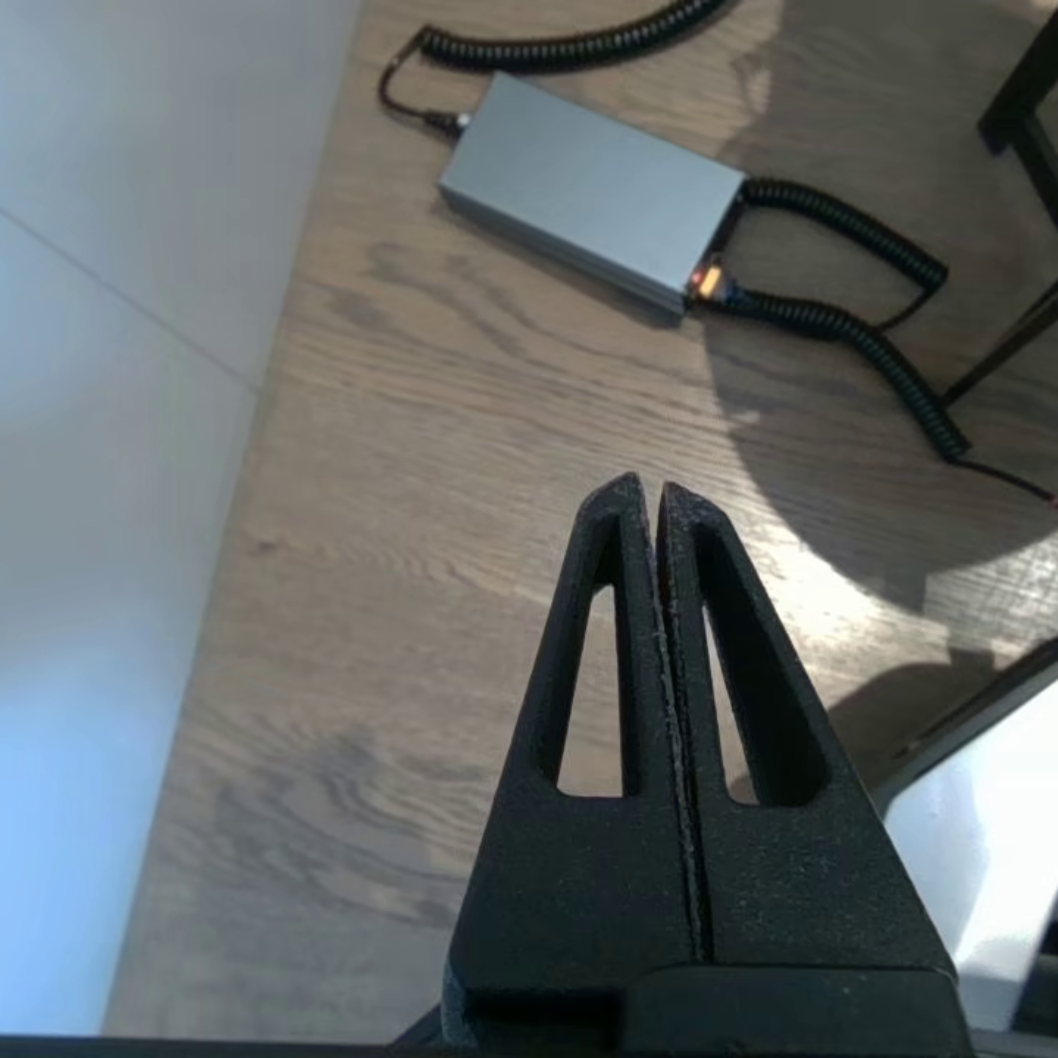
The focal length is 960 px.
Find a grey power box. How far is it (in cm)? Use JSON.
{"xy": [613, 200], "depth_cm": 77.4}
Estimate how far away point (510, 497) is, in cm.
80.9
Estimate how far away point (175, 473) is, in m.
0.707
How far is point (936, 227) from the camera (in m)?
0.791
